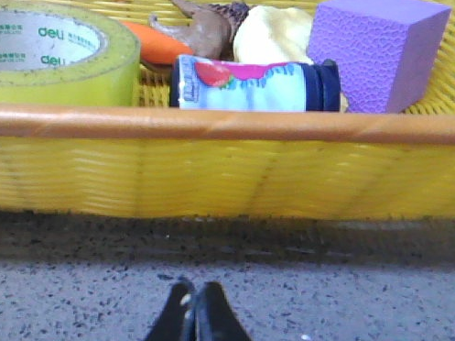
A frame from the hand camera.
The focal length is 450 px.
Input: Going left to right through the image, is the purple block at [382, 37] the first of the carrot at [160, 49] and the purple block at [382, 37] you would count?
Output: no
Input: If I nudge the purple block at [382, 37] horizontally to decrease its separation from the gripper, does it move left or right?
Output: left
